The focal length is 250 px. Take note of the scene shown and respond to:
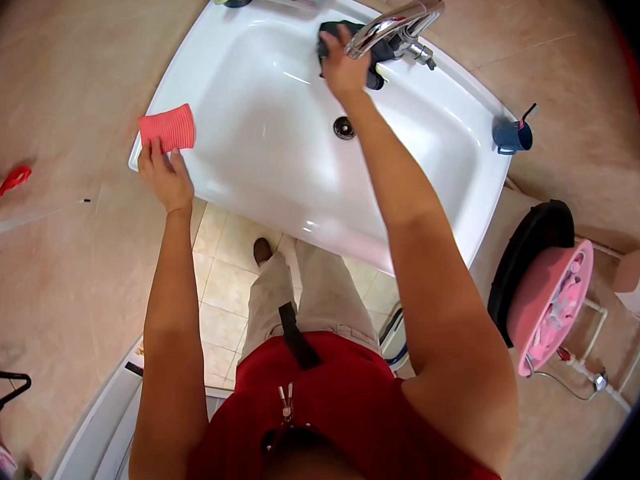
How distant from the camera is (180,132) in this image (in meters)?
0.379

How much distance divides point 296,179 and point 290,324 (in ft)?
0.973

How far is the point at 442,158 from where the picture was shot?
525 millimetres

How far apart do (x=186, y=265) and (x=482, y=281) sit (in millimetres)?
737

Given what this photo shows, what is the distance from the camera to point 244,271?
1.316 metres

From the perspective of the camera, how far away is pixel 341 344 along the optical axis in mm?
427

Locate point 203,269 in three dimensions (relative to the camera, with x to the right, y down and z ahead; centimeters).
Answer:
(-61.9, 16.5, 121.9)

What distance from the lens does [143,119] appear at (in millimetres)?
353

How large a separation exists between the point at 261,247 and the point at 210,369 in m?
1.050

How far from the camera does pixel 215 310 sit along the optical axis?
4.334 feet

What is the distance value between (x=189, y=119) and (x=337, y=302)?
1.764 ft

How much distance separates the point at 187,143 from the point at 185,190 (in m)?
0.091

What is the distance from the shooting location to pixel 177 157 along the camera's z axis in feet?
1.270

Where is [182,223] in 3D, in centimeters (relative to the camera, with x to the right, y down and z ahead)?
(-23.6, -2.6, 38.3)

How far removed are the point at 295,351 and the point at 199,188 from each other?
0.340 m

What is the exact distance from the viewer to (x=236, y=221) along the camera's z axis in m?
1.227

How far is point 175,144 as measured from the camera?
0.382 m

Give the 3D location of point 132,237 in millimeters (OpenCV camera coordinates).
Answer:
(-483, -2, 510)
